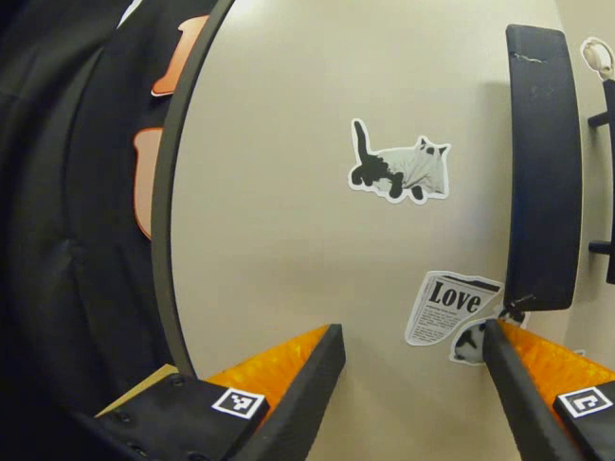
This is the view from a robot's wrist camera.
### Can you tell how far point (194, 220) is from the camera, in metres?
Looks like 0.185 metres.

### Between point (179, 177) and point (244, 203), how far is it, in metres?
My estimate is 0.054 metres.

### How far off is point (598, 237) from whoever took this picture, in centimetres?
I'd say 12.0 centimetres.

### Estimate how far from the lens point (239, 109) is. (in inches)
Close to 6.8 inches.

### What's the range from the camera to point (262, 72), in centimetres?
Somewhere near 16.9 centimetres.

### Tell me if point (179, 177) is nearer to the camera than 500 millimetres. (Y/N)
Y

